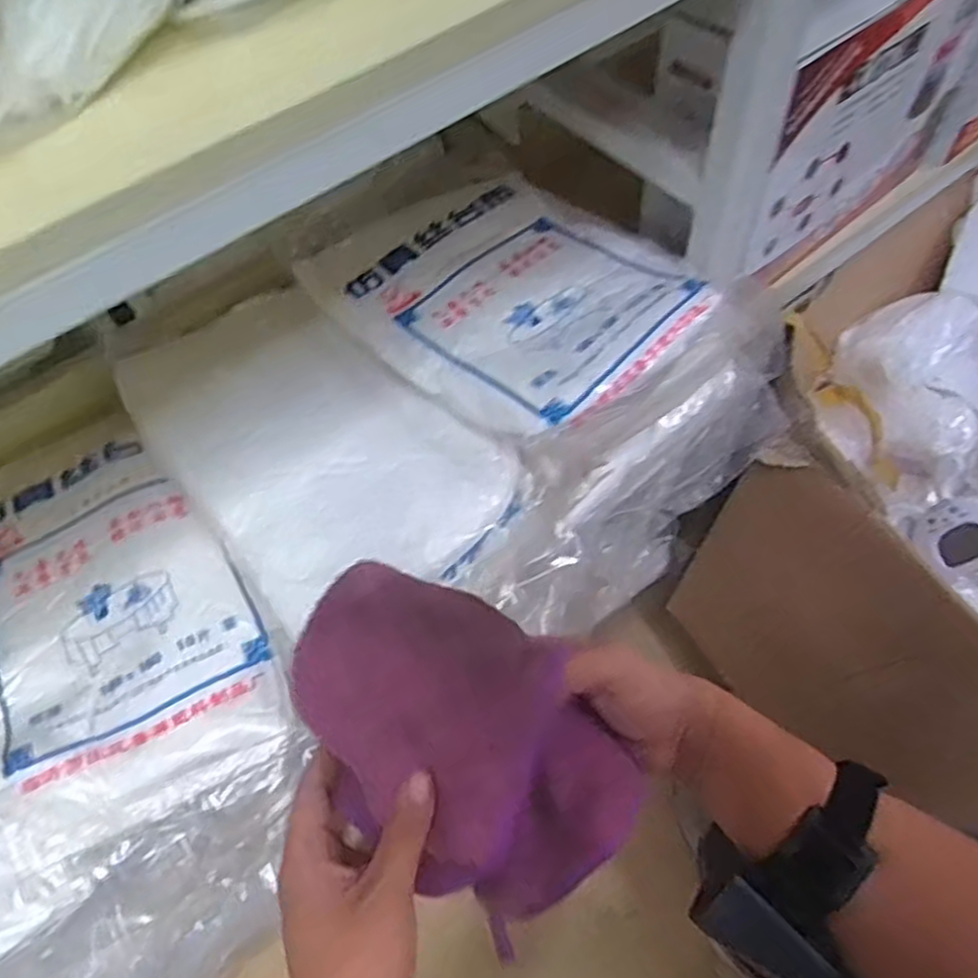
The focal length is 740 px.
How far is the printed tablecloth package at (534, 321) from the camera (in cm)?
63.0
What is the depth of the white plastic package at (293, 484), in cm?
59.3
